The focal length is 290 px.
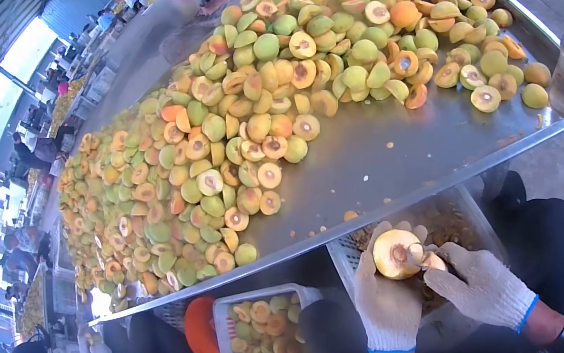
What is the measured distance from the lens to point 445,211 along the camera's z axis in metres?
0.774

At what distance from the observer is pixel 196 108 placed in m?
0.714

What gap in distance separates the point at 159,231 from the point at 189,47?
130.7 centimetres

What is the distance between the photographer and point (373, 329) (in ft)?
1.046

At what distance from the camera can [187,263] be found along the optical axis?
0.757 meters

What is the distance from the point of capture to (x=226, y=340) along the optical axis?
852 mm

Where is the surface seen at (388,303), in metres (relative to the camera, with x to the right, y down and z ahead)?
(0.128, 0.163, 0.332)

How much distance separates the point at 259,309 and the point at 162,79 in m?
1.218

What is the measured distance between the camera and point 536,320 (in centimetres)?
20.5

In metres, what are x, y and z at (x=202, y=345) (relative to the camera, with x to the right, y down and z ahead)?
(-0.344, 0.614, 0.959)

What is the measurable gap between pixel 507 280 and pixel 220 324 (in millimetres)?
868

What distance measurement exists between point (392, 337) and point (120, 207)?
878 mm

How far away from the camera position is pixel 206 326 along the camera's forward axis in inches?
38.62

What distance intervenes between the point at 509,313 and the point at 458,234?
52.8 cm

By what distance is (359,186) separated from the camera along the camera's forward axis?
1.959ft

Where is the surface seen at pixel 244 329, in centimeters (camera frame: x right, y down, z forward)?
(-15.4, 49.7, 88.3)

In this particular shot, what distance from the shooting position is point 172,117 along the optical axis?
2.399 feet

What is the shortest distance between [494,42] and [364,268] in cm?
56.9
